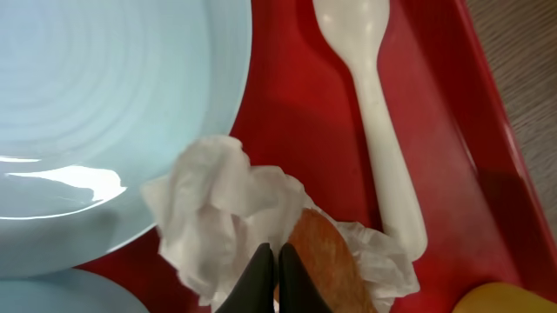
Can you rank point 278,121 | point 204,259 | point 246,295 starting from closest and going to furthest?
point 246,295
point 204,259
point 278,121

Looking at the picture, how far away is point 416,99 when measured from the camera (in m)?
0.138

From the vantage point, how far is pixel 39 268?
10.9 centimetres

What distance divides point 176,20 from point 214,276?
0.101 meters

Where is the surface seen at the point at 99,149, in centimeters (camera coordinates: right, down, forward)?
(-7.6, -0.4, 11.9)

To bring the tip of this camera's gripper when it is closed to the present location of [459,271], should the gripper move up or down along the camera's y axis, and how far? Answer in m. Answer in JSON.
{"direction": "down", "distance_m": 0.032}

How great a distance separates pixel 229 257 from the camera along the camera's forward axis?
104mm

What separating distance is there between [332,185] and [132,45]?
107 mm

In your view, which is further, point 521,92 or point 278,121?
point 521,92

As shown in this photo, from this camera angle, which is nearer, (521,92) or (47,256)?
(47,256)

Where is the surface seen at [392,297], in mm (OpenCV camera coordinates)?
(54, 67, 133)

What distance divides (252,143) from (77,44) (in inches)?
3.15

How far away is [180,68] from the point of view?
117mm

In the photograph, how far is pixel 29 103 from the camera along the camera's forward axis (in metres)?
0.111

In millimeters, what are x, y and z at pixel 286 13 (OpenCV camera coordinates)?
(3, -63, 122)

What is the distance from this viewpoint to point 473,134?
0.142m

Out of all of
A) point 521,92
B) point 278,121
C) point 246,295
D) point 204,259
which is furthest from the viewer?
point 521,92

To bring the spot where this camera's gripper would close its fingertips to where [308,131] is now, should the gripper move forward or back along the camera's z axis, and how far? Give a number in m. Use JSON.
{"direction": "forward", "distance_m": 0.038}

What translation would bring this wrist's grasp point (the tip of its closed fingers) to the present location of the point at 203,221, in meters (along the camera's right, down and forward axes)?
(-0.027, -0.010, 0.008)

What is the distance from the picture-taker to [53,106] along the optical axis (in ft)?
0.371

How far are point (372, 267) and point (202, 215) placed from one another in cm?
7.8

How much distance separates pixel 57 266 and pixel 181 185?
0.060 meters

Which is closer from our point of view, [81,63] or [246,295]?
[246,295]

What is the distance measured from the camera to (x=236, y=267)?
10.4cm

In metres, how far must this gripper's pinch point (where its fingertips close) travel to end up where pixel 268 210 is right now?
0.019

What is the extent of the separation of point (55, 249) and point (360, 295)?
0.124m

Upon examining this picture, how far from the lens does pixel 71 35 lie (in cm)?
11.0
